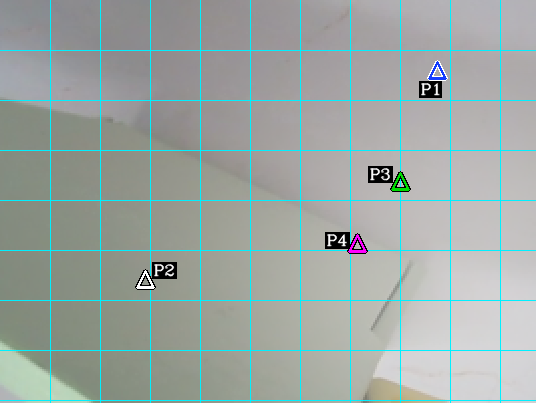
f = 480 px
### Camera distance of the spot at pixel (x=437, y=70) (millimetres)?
191 mm

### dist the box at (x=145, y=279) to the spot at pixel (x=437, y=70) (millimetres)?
146 mm

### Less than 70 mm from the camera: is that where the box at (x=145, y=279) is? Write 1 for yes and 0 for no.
0

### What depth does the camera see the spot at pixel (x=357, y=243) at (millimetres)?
183 mm

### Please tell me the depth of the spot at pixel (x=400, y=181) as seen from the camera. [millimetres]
190 mm

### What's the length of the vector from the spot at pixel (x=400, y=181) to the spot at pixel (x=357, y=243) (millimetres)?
32 mm

